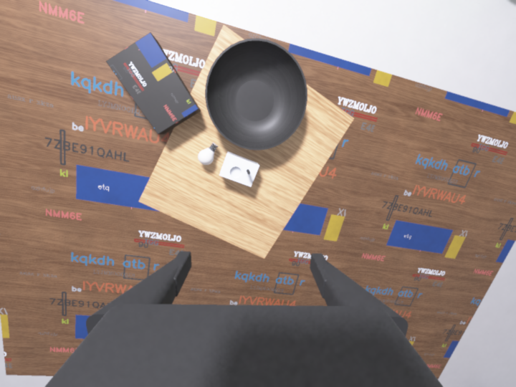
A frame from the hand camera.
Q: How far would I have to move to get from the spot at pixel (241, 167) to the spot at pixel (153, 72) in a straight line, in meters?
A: 0.21 metres.
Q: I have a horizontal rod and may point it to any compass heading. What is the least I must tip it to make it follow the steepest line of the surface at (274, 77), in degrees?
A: 30 deg.
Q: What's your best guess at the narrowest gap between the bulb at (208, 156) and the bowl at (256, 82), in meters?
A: 0.03 metres.
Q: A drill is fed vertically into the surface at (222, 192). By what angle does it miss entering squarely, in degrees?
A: 0 deg.
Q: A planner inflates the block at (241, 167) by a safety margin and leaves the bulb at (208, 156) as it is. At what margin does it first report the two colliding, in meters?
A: 0.02 metres.
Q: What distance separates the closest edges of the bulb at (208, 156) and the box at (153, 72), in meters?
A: 0.06 metres.
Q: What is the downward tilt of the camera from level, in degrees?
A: 73 deg.
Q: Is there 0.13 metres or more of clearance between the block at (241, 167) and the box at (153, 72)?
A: No.
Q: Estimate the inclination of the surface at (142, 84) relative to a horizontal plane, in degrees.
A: 0 deg.
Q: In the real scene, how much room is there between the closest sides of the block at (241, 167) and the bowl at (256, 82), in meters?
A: 0.02 metres.
